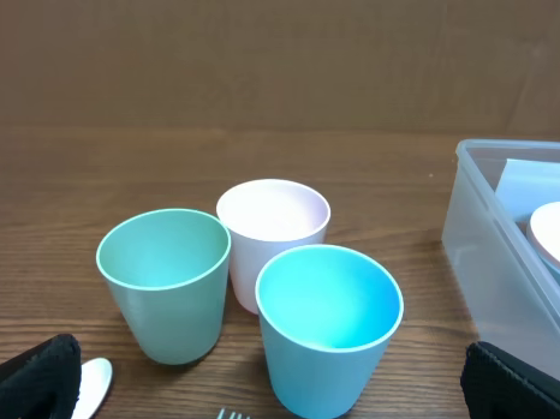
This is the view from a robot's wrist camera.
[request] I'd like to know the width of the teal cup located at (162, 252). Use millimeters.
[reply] 68
